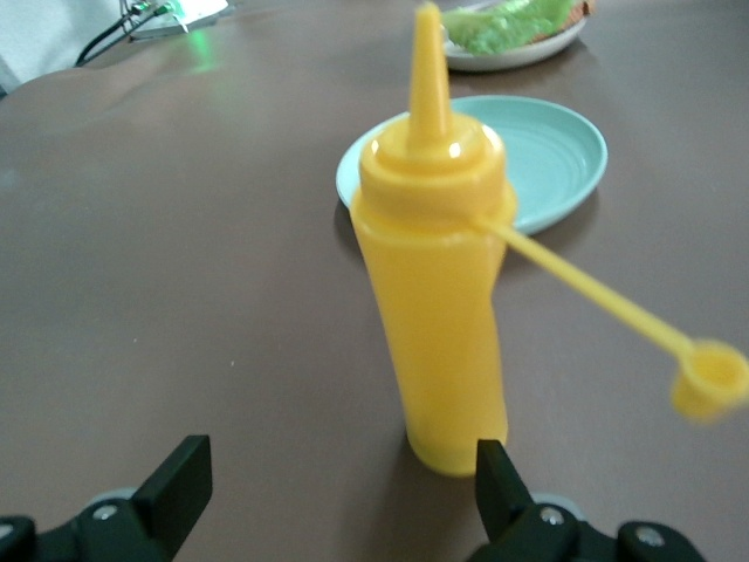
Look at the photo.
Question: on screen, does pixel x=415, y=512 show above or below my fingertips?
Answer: below

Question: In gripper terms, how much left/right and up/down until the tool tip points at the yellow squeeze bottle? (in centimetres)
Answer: 2.3 cm to the right, then 9.2 cm up

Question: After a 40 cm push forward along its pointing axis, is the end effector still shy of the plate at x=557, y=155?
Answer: nope

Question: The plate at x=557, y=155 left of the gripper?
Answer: nope

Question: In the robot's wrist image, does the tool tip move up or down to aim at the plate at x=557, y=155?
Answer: up

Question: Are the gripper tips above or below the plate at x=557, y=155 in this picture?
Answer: below

